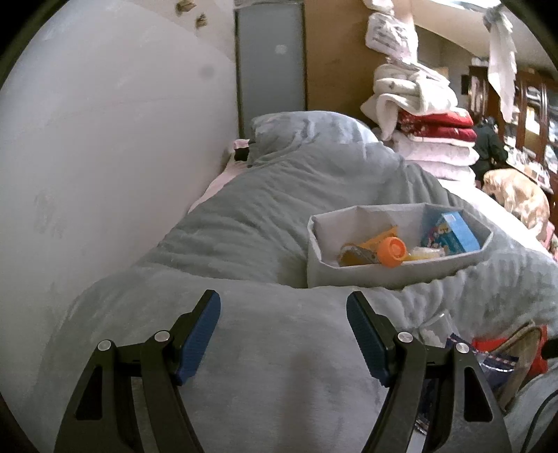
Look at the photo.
What distance is point (411, 372) from the camera at? Reply in plain English. -> 0.055 m from the camera.
Depth of point (407, 355) from the viewer? Reply in plain English. -> 0.063 m, roughly.
Find the depth of point (370, 285). Reply in plain English. -> It's about 0.208 m away.
How far does point (208, 245) sit from point (407, 355)? Reply in plain English. -> Close to 0.255 m.
Less than 0.6 m between the lens and point (430, 246)? -> Yes
How far would I have to move to get from point (430, 246) to point (370, 285) in a straight line? Reply in plain English. -> Just about 0.160 m.
the camera and point (281, 274) more than 0.5 m apart? -> No
Kindly provide the distance between point (281, 274) and point (433, 208). Reply in plain English. -> It's about 0.273 m.
